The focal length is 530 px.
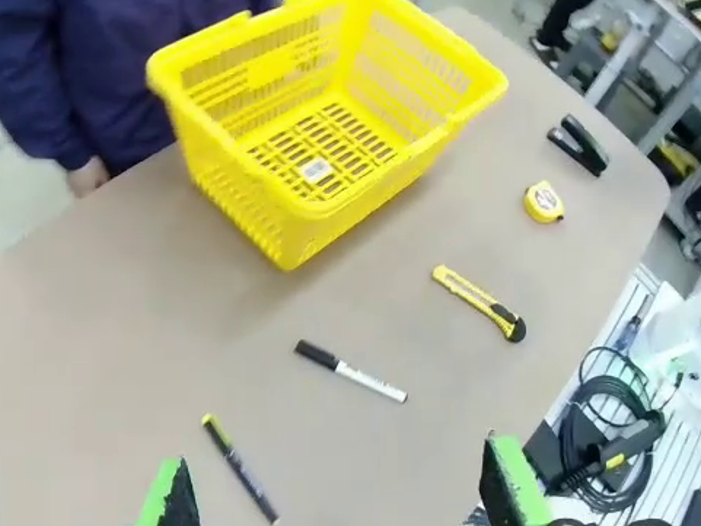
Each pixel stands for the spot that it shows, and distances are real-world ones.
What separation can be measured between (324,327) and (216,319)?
0.123m

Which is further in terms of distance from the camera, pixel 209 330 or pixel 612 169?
pixel 612 169

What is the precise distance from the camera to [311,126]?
2.428 feet

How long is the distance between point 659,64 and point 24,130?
11.473 ft

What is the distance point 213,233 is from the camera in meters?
0.625

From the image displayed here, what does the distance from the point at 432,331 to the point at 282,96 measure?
1.197 ft

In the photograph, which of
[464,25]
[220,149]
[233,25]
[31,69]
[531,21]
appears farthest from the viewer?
[531,21]

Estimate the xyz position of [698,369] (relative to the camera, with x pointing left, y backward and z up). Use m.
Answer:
(-0.650, -0.817, -0.182)

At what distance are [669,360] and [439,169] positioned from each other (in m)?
0.558

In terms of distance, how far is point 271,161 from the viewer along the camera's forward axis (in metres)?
0.692

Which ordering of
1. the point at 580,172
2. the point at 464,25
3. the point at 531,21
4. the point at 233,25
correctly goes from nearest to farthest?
1. the point at 233,25
2. the point at 580,172
3. the point at 464,25
4. the point at 531,21

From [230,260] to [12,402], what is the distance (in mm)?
302

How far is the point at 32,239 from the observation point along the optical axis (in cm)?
56.2

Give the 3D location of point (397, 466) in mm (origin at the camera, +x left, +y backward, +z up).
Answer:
(-54, -543, -220)

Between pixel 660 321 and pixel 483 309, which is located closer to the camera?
pixel 483 309

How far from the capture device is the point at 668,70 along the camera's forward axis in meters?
2.862

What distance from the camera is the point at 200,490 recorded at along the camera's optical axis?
0.481 m

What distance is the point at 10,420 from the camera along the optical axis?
0.458 metres

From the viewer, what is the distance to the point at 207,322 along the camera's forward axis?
1.869 ft

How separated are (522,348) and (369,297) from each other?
0.213 m

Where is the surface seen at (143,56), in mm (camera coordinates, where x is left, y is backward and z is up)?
(281, -659, 293)

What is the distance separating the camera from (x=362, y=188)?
0.469 metres

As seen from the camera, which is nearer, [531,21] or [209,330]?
[209,330]
